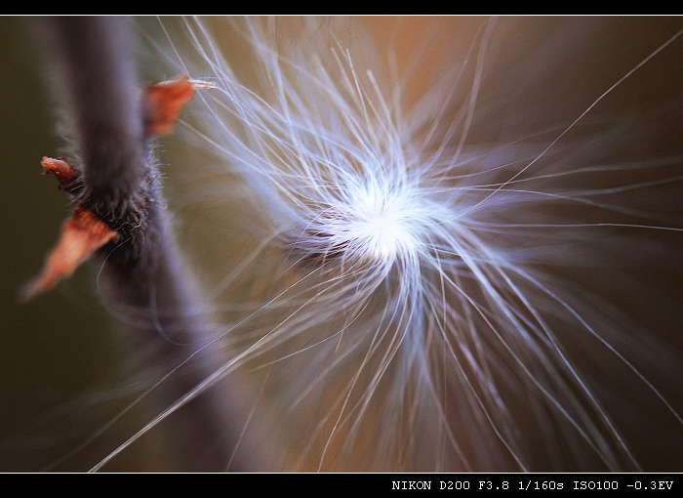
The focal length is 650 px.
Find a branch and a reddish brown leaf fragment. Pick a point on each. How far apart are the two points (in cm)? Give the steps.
Branch: at (135, 224), depth ≈ 3.5 cm
Reddish brown leaf fragment: at (71, 249), depth ≈ 3.2 cm
Difference across the image ≈ 0.3 cm
Depth difference = 3.5 − 3.2 = 0.3 cm
Distance = √(difference across the image² + depth difference²) = √(0.3² + 0.3²) = 0.4 cm
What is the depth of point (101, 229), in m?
0.033
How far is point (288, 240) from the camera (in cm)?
4.7
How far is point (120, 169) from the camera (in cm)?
3.2
